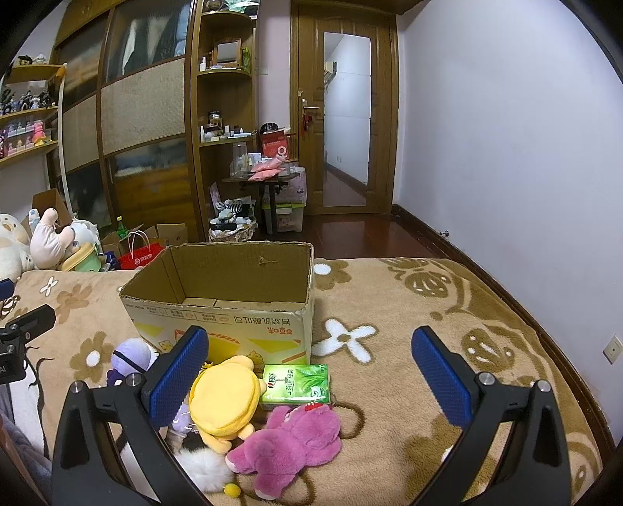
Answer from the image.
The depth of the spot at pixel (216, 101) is 121.9 cm.
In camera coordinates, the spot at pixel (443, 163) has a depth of 137.0 cm.
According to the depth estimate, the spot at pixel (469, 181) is 115.6 cm from the camera.
